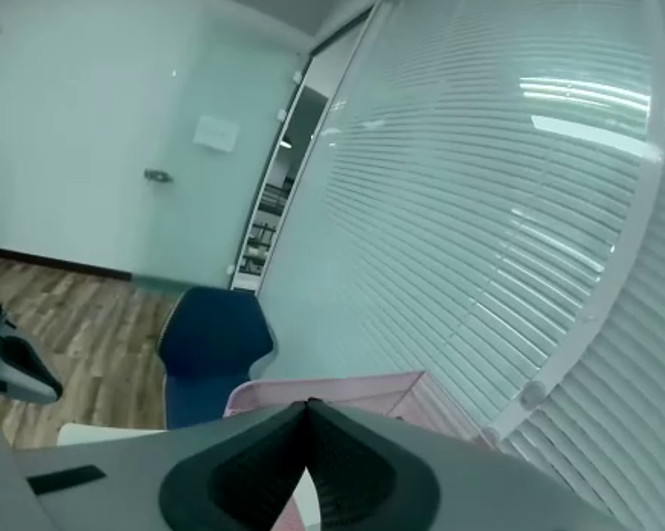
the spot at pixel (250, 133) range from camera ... 1.75 meters
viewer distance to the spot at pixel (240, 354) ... 0.87 meters
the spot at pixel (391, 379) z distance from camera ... 0.32 meters
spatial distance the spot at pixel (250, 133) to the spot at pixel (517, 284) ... 2.08 meters
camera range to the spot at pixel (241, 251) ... 2.04 meters
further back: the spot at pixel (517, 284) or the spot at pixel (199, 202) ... the spot at pixel (199, 202)
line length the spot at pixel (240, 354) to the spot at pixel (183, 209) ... 1.45 meters
